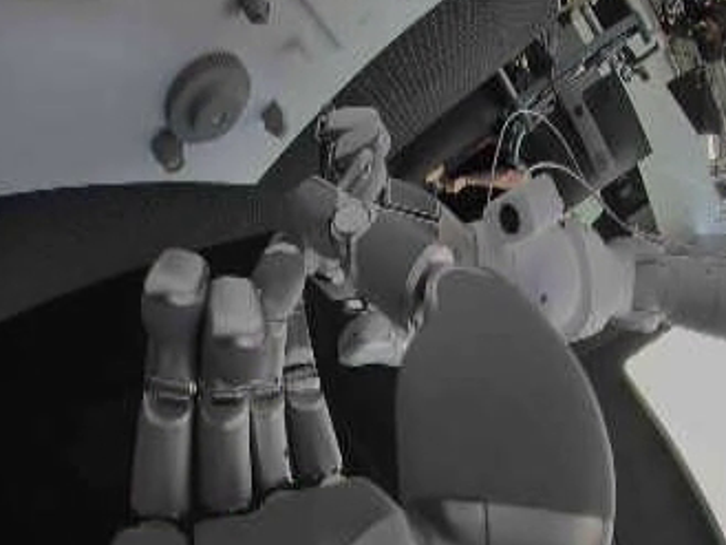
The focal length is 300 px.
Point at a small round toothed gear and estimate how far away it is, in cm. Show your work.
Location: (208, 100)
Edge pixels: (208, 56), (208, 140)
Size in pixels = 140 - 56 = 84 px
Real size ≈ 4.6 cm
Depth = focal length × real size / size in pixels = 300 × 4.6 / 84 = 16.4 cm
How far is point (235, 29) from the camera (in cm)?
14.1
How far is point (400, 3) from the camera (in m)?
0.197
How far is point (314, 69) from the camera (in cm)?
22.5
